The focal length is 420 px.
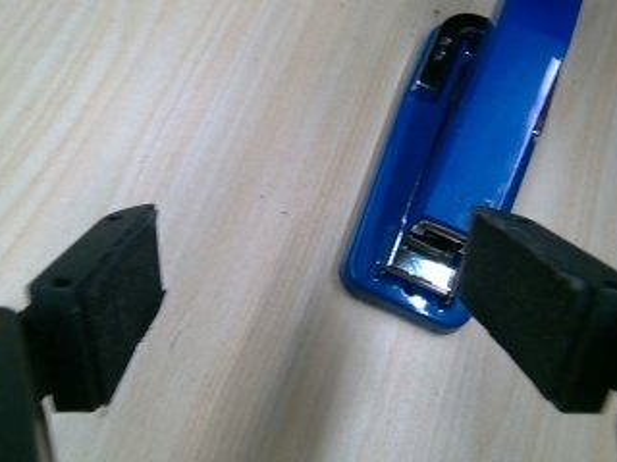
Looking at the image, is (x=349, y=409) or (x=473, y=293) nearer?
(x=473, y=293)

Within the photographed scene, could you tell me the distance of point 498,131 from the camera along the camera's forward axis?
13.9cm

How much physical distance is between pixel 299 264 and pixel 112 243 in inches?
3.44

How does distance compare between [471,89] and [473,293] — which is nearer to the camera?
[473,293]

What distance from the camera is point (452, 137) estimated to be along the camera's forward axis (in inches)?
5.52

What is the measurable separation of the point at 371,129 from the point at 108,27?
12.6 cm

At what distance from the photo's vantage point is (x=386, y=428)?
0.145 meters

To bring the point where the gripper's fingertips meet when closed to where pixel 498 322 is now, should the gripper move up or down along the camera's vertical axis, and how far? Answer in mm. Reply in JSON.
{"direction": "down", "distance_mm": 17}

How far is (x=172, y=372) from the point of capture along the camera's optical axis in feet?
0.469

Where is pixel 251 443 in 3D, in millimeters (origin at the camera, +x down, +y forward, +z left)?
(71, 139, 19)

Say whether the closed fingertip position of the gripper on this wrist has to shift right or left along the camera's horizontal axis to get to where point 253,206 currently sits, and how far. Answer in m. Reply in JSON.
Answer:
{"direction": "left", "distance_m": 0.025}

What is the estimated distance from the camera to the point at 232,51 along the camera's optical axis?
0.185m

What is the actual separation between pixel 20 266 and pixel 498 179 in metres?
0.170

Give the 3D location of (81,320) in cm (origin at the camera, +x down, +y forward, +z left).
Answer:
(1.4, 6.5, 3.7)

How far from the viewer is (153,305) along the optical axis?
0.314 feet

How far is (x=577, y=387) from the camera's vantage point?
74mm

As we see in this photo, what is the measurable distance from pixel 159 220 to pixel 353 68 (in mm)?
108

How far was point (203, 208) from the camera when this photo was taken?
0.162 m

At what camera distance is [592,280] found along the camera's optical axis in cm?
7.2

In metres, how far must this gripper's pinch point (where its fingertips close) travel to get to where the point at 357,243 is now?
0.044

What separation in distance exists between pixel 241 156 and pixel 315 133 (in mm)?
32

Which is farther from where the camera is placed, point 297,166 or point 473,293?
point 297,166

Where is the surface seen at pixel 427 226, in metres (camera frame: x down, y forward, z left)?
(-0.002, 0.136, -0.038)

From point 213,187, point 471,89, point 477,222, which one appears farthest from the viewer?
point 213,187

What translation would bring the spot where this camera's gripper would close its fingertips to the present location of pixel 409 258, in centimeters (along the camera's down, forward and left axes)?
(0.8, 3.4, -3.1)

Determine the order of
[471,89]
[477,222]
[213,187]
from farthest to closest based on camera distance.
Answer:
[213,187], [471,89], [477,222]

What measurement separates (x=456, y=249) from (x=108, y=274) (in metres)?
0.109
